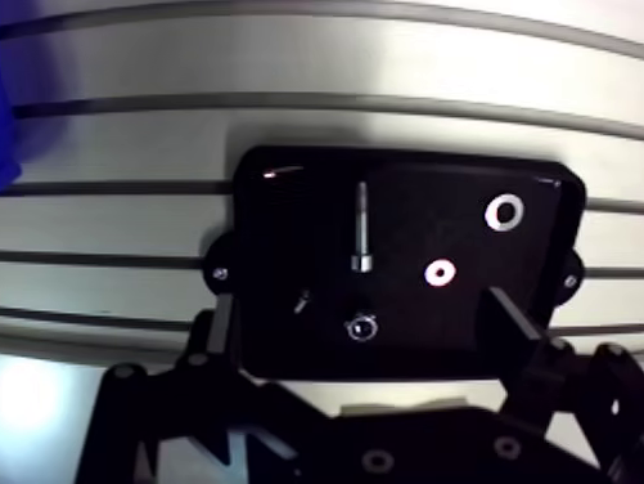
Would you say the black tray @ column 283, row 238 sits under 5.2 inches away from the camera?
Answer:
no
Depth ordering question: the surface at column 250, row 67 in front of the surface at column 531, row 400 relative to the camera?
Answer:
no
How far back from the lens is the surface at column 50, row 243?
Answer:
11.3 inches
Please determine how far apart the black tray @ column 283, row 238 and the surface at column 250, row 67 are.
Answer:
3.8 inches
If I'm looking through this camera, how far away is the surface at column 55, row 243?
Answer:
11.3 inches
